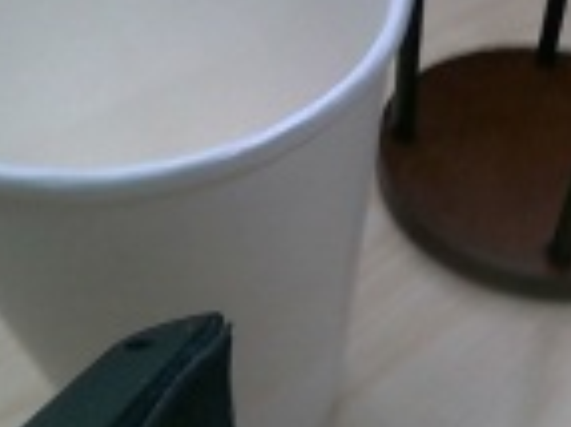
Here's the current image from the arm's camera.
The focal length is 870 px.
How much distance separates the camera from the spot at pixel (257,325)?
The z-distance from the camera to the spot at pixel (257,325) is 15.2cm.
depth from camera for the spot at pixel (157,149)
From the lens, the spot at pixel (157,149) is about 19.2cm away.
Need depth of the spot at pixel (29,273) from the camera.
The spot at pixel (29,273) lies at roughly 13.8cm from the camera.
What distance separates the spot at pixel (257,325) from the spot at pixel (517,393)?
The 3D distance between the spot at pixel (257,325) and the spot at pixel (517,393) comes to 9.2cm.
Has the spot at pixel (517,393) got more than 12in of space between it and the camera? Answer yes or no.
no
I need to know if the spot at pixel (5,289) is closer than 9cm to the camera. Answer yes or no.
no
